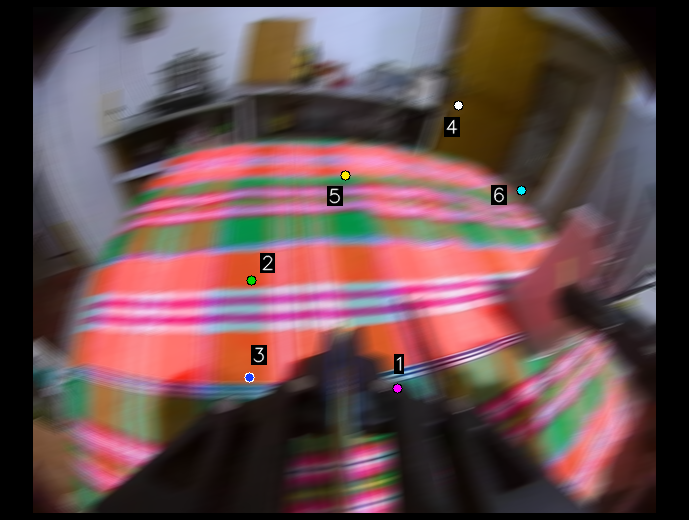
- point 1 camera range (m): 0.08
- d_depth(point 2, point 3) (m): 0.05
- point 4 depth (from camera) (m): 1.05
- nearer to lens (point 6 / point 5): point 5
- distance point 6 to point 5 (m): 3.36
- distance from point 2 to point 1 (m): 0.16
